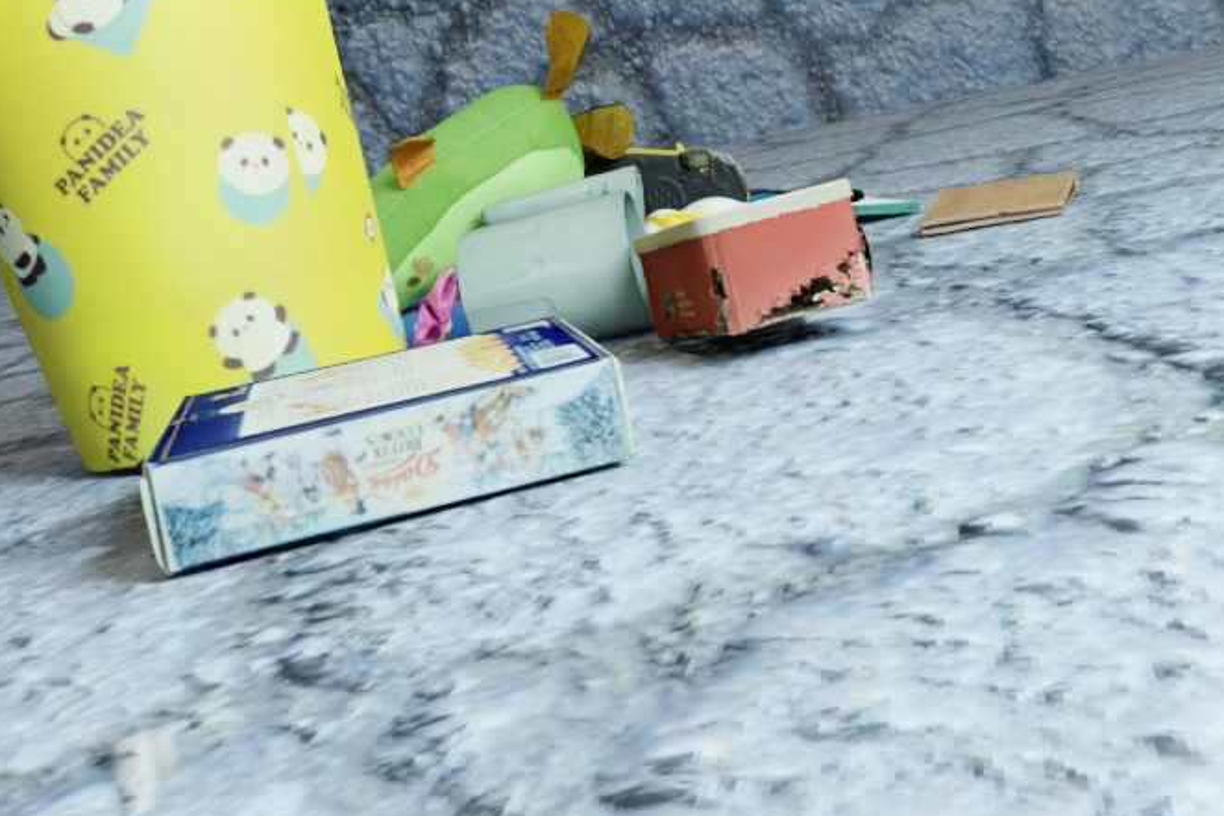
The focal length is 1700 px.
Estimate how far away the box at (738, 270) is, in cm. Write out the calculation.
Endpoints: (646, 294), (863, 233)
Real size: about 11.9 cm
Size in pixels = sqrt((863 - 646)^2 + (294 - 233)^2) = 225 px
Depth = focal length * real size / size in pixels = 1700 * 11.9 / 225 = 89.9 cm
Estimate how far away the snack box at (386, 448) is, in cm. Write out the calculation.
Endpoints: (141, 498), (622, 376)
Real size: about 21.1 cm
Size in pixels = sqrt((622 - 141)^2 + (498 - 376)^2) = 496 px
Depth = focal length * real size / size in pixels = 1700 * 21.1 / 496 = 72.3 cm
